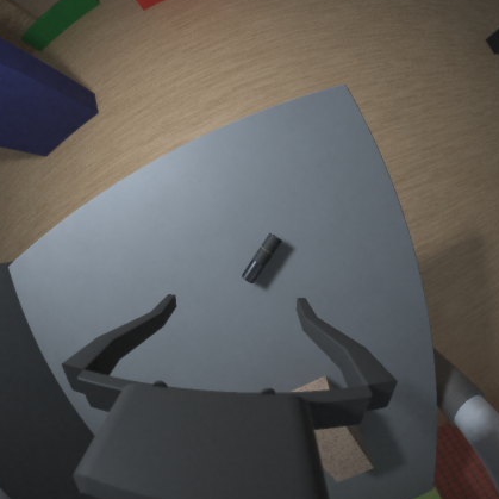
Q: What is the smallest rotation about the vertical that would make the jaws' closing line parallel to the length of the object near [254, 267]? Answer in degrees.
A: about 58°
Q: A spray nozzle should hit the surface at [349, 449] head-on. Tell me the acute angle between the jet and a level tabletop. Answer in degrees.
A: about 90°
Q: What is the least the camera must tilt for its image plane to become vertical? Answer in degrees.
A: about 81°
